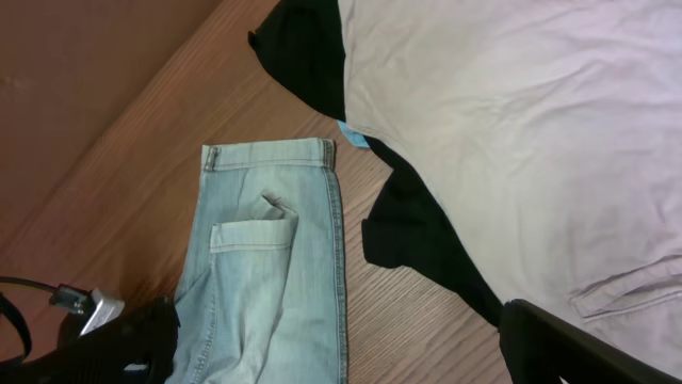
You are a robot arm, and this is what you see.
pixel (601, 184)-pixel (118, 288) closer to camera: pixel (601, 184)
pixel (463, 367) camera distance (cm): 34.2
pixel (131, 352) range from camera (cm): 7.6
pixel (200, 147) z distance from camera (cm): 49.3
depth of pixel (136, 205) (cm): 52.1
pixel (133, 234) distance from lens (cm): 51.6
